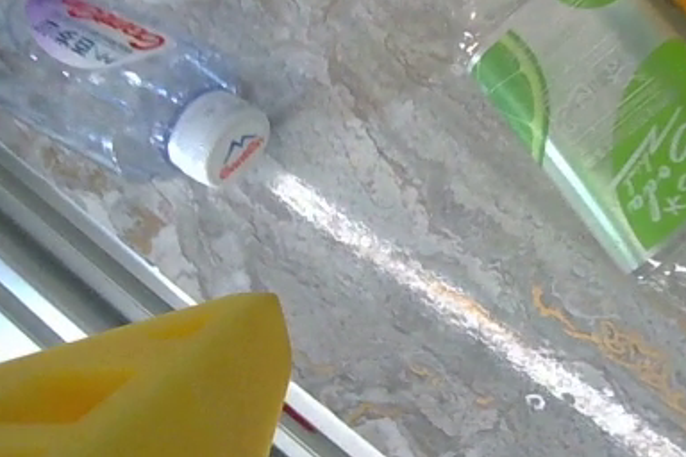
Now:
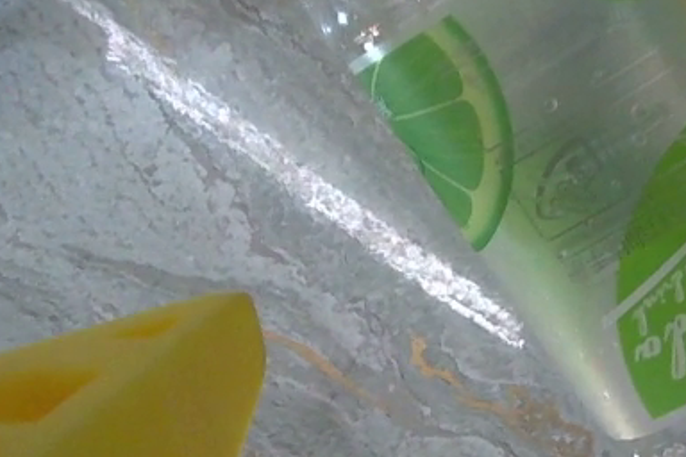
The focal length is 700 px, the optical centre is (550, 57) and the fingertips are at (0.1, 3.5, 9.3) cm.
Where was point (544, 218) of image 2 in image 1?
[568, 129]
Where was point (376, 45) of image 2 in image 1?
[476, 53]
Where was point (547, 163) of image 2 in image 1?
[566, 100]
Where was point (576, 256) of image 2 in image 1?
[587, 151]
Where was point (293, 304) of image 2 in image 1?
[455, 267]
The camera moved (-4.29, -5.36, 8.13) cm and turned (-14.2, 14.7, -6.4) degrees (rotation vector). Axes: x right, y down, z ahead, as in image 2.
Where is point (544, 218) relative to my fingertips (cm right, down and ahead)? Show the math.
Same point in image 1: (568, 129)
Lens distortion: small
With the camera's turn undone = (568, 129) rotated by (14.2, -14.7, 6.4) degrees = (386, -55)
Disparity in y = -55 - 218 = -273 px
Pixels from centre = -55 - 57 = -112 px
Depth = (focal length · move down - pixels from centre · move ahead) / disparity = (700 · (-5.36) - (-112) · 8.13) / (-273) = (-3752 - (-910.56)) / (-273) = -2841.44 / (-273) = 10.4 cm
Right of the camera = (x - centre x) · depth / focal length = (544 - 550) · 10.4 / 700 = -0.1 cm
Down from the camera = (y - centre y) · depth / focal length = (218 - 57) · 10.4 / 700 = 2.4 cm
Offset = (right, down, depth) - fingertips = (-0.1, 2.4, 10.4) - (0.1, 3.5, 9.3) = (-0.2, -1.1, 1.1) cm
Is that point where the fingertips would close? maybe
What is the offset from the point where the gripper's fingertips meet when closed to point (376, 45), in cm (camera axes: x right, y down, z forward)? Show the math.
Same point in image 1: (476, 53)
Lens distortion: small
With the camera's turn undone = (476, 53) rotated by (14.2, -14.7, 6.4) degrees = (290, -151)
Disparity in y = -151 - 45 = -196 px
Pixels from centre = -151 - 57 = -208 px
Depth = (focal length · move down - pixels from centre · move ahead) / disparity = (700 · (-5.36) - (-208) · 8.13) / (-196) = (-3752 - (-1691.04)) / (-196) = -2060.96 / (-196) = 10.5 cm
Right of the camera = (x - centre x) · depth / focal length = (376 - 550) · 10.5 / 700 = -2.6 cm
Down from the camera = (y - centre y) · depth / focal length = (45 - 57) · 10.5 / 700 = -0.2 cm
Offset = (right, down, depth) - fingertips = (-2.6, -0.2, 10.5) - (0.1, 3.5, 9.3) = (-2.7, -3.7, 1.2) cm
Is that point where the fingertips would close? no
